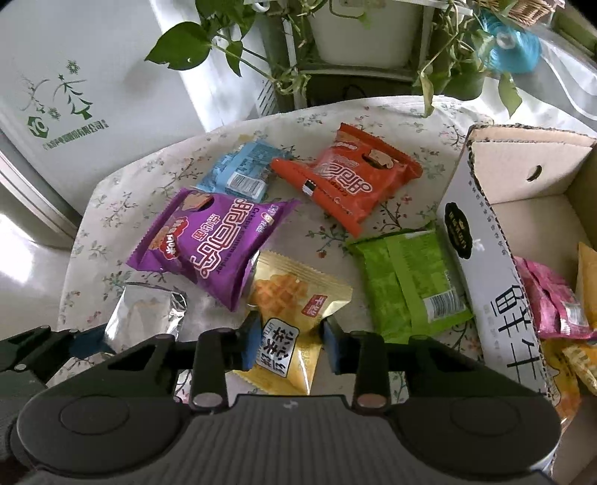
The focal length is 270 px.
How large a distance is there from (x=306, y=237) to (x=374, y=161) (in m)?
0.082

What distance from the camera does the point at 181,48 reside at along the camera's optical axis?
16.5 cm

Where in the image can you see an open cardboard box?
[481, 238]

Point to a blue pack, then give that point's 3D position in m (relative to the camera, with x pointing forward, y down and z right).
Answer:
(243,172), at (0.238, -0.074, -0.042)

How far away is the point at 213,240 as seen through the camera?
0.180 meters

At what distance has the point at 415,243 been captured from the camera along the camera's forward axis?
177mm

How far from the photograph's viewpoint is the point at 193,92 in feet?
0.834

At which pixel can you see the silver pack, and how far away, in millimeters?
(149, 317), 165 millimeters

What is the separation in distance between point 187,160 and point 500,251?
0.307 meters

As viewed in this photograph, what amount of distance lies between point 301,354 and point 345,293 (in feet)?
0.124

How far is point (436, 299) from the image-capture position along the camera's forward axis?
0.158 m

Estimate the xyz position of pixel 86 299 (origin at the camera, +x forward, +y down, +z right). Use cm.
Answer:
(21.4, 4.3, -19.8)

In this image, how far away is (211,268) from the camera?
0.169 metres

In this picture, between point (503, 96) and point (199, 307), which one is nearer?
point (199, 307)

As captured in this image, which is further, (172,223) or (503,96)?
(503,96)

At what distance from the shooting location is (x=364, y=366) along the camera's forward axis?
71 millimetres

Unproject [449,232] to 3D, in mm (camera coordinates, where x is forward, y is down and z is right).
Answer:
(176, -16, 115)

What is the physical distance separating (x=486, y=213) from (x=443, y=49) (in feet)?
0.738

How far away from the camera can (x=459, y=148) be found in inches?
9.58

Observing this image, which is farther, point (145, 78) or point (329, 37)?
point (329, 37)

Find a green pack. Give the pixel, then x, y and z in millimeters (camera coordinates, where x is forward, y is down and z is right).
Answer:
[406, 283], at (167, 18, 75)

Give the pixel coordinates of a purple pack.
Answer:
(212, 246)

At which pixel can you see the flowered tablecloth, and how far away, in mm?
[123,208], 270 mm
